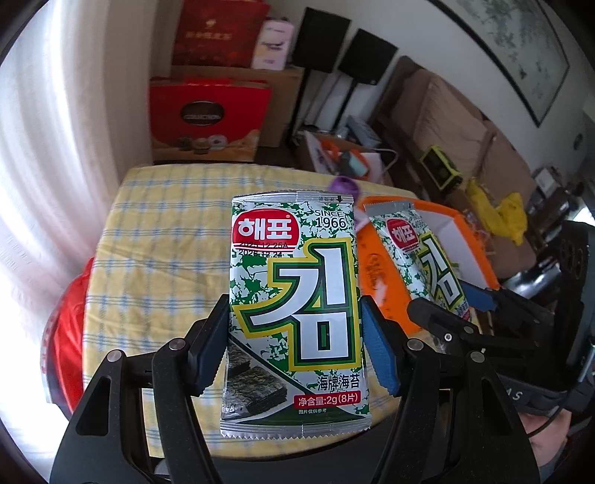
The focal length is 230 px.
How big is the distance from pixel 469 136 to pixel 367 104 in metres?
0.560

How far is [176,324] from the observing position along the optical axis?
0.651 ft

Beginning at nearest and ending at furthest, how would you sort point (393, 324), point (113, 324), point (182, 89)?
point (393, 324)
point (113, 324)
point (182, 89)

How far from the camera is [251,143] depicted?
0.598 meters

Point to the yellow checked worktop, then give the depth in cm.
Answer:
(156, 260), 22.9 cm

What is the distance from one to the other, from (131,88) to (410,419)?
1.611 feet

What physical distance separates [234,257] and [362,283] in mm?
209

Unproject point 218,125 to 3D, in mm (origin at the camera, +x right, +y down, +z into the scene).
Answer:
(-199, -297, 519)

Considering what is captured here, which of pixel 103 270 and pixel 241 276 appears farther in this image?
pixel 103 270

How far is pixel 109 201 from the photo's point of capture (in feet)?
0.887

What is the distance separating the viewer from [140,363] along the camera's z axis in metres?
0.064

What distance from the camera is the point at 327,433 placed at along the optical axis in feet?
0.254

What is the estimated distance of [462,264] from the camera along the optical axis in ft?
1.149

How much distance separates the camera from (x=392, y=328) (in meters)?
0.086

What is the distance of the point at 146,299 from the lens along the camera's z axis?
201mm

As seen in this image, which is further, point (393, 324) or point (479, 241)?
point (479, 241)

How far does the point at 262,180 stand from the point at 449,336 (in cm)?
31.8

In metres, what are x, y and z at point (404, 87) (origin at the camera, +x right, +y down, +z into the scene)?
(0.522, -0.735, 0.837)

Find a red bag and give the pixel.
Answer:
[65, 335]
